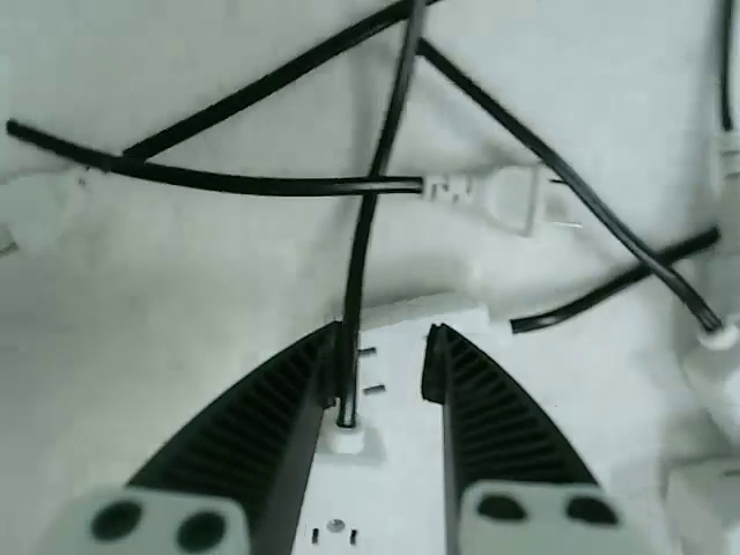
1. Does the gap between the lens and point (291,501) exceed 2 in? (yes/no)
yes
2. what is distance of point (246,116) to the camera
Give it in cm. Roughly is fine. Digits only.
17
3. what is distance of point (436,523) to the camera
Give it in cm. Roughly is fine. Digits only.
20
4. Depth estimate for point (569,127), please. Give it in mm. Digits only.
181
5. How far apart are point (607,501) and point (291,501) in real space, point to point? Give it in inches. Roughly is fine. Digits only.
2
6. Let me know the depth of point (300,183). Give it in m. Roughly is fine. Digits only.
0.16
